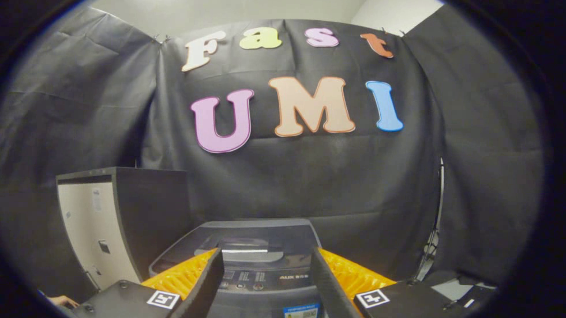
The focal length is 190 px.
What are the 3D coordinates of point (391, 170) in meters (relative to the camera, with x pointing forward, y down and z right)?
(0.713, 0.043, 0.464)

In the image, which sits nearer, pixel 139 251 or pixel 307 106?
pixel 139 251

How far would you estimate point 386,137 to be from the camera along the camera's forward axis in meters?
0.734

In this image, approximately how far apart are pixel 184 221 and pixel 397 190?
823 mm

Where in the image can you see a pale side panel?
(95, 233)

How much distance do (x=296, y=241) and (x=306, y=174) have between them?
0.357 meters

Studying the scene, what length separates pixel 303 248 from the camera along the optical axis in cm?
38.1

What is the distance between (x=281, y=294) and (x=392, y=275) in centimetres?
88.7

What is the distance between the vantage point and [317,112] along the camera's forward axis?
72.5 centimetres

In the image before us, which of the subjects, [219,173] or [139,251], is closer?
[139,251]

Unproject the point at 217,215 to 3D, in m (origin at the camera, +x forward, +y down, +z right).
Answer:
(0.776, 0.289, -0.295)

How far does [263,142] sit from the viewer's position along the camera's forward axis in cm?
75.1

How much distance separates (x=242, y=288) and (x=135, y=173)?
0.324 metres

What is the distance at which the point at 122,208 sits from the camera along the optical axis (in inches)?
9.53

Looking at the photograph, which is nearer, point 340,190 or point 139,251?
point 139,251

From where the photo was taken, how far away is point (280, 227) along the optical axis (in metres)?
0.513

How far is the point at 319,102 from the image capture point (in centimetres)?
72.7

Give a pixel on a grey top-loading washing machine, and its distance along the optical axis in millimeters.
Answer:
(267, 308), 207 millimeters

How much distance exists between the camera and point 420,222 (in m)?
0.701
